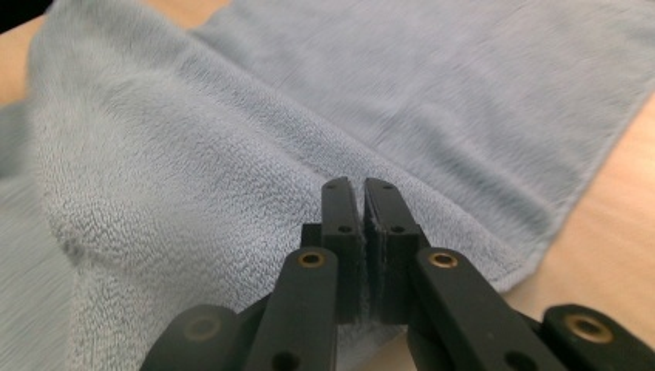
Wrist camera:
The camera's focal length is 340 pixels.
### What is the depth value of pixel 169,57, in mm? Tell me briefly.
Maybe 238 mm.

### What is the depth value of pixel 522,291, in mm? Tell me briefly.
Maybe 141 mm.

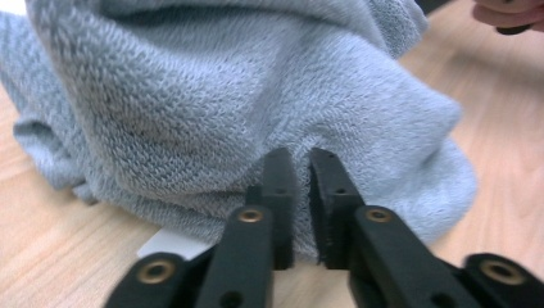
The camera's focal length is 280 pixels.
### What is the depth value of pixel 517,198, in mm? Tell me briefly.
Maybe 169 mm.

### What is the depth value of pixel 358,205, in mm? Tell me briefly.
Maybe 75 mm.

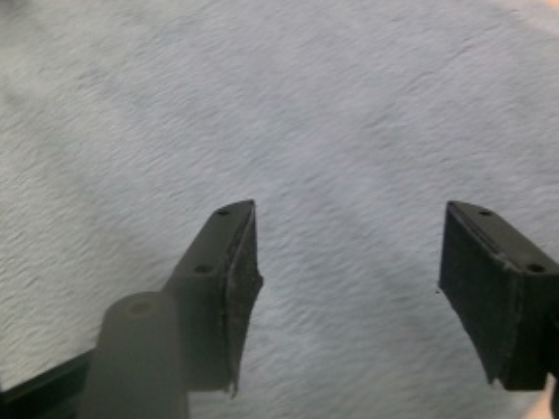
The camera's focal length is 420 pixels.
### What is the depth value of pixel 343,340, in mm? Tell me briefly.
Maybe 138 mm.

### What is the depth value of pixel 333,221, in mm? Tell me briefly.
Maybe 160 mm.

